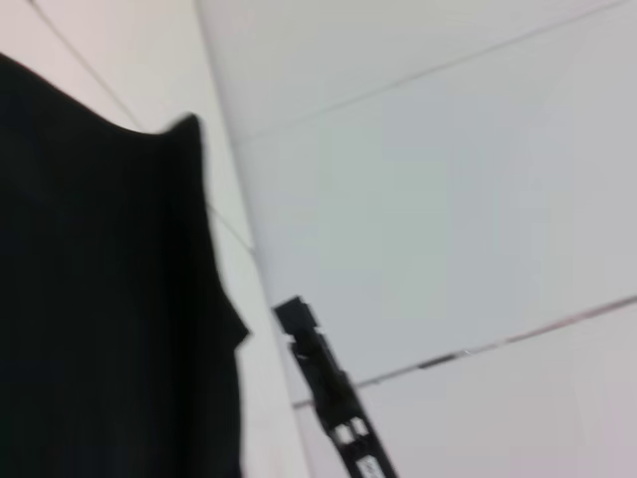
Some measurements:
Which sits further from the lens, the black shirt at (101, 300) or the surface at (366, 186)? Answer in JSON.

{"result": "surface at (366, 186)"}

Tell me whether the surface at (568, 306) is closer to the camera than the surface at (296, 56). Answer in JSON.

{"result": true}

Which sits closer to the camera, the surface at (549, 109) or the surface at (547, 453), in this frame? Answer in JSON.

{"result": "surface at (547, 453)"}

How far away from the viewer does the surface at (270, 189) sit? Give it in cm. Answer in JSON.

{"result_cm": 74.1}

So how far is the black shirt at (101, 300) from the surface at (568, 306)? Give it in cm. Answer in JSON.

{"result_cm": 49.6}

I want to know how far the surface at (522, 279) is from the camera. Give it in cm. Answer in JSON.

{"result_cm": 64.5}

